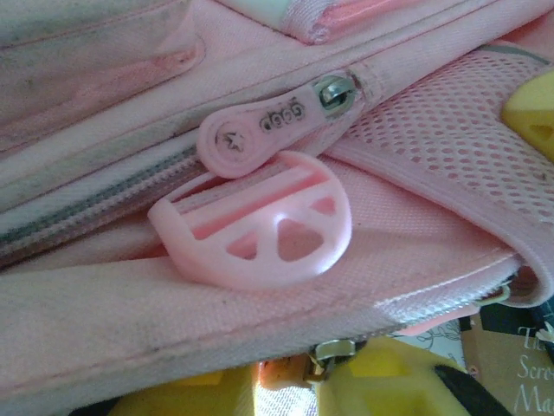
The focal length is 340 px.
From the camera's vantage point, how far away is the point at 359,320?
62mm

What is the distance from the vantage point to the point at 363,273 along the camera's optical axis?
0.066 meters

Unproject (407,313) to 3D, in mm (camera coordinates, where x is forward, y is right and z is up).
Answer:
(64, 24, -20)

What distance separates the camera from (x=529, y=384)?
0.205 metres

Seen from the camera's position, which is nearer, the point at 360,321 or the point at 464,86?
the point at 360,321

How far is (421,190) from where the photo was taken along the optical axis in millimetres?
79

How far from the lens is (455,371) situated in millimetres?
62

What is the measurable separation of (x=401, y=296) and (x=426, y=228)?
0.87 inches

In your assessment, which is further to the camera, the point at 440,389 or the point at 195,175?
the point at 195,175

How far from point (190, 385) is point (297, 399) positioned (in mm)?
123

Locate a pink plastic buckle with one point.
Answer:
(260,225)

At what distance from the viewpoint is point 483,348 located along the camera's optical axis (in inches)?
8.17

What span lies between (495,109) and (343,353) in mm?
76

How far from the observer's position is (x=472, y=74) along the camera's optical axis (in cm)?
10.2

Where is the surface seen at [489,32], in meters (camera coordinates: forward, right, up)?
(0.109, 0.069, 0.058)

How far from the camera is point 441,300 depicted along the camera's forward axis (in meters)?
0.065

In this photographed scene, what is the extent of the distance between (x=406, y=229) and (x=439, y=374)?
0.031m

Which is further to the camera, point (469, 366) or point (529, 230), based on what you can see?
point (469, 366)
